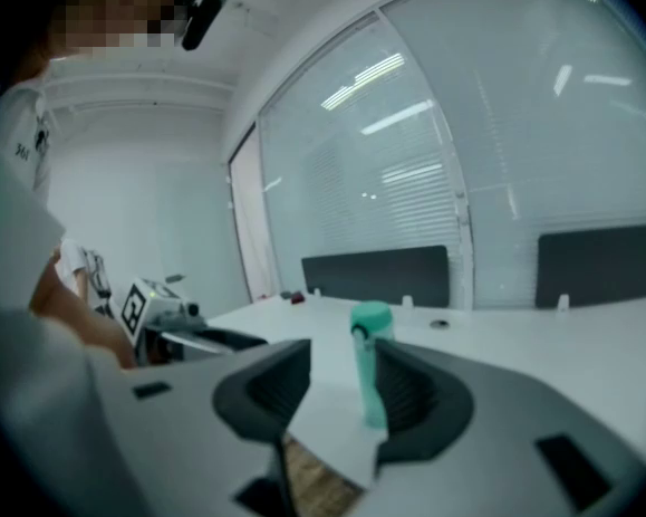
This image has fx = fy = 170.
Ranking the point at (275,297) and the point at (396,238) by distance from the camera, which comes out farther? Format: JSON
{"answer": "point at (275,297)"}

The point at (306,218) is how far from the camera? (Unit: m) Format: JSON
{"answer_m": 1.012}

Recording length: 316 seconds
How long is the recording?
The recording is 316 seconds long.

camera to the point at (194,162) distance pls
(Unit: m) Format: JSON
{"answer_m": 1.711}

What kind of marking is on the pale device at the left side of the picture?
It has a black and white square marker that looks like a printed code.

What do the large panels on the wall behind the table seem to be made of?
Glass

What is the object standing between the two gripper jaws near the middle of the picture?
It is a teal bottle with a lid.

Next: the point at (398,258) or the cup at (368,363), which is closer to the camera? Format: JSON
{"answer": "cup at (368,363)"}

